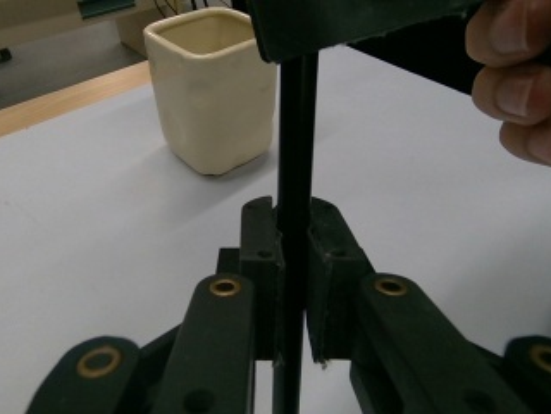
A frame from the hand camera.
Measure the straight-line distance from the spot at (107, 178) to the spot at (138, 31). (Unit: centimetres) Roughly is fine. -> Approximately 168 centimetres.
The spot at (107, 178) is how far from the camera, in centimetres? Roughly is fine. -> The depth is 31 centimetres.
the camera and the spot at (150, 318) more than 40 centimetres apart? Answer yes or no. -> no
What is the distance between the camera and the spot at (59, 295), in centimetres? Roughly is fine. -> About 23 centimetres from the camera.
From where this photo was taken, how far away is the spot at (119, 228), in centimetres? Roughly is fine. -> The depth is 27 centimetres.
